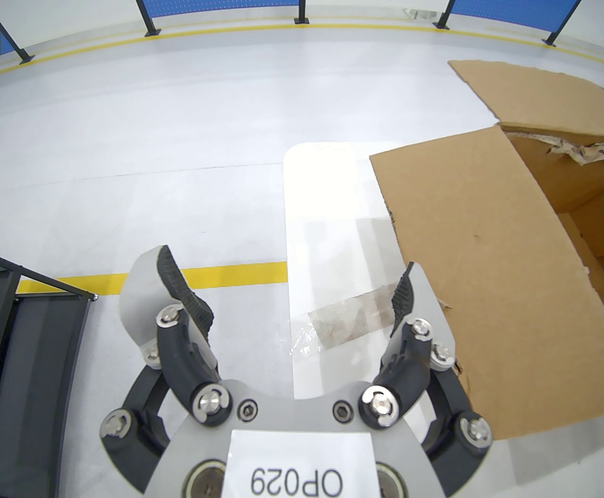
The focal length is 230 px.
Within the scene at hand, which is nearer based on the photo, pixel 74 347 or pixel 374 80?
pixel 74 347

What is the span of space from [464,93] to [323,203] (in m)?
2.028

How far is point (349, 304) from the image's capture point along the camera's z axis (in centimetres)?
28.1

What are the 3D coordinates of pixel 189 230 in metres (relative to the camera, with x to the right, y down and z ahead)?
(-0.489, -0.109, 1.066)

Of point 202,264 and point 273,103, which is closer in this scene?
point 202,264

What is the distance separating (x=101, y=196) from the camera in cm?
115.5

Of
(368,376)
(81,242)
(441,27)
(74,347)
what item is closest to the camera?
(368,376)

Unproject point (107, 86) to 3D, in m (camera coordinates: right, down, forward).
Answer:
(-1.411, -1.279, 1.588)

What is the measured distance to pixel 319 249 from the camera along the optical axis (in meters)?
0.312

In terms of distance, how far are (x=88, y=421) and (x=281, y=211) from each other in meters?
1.137

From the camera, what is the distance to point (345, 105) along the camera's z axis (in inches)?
57.28

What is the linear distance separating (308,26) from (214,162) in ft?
6.006

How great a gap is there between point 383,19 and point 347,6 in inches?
15.05

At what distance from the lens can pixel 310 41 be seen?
1.829 meters

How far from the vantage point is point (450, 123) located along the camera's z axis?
1394 millimetres

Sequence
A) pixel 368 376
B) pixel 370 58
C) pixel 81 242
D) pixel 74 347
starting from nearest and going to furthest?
1. pixel 368 376
2. pixel 74 347
3. pixel 81 242
4. pixel 370 58

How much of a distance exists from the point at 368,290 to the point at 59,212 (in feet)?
5.209

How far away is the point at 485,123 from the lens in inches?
55.14

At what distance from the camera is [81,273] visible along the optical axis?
0.982 meters

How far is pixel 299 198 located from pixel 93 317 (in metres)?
1.076

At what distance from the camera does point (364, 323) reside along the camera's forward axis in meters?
0.273

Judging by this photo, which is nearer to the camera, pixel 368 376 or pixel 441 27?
pixel 368 376

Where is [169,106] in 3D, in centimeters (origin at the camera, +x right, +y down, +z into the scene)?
(-82.8, -99.1, 146.1)
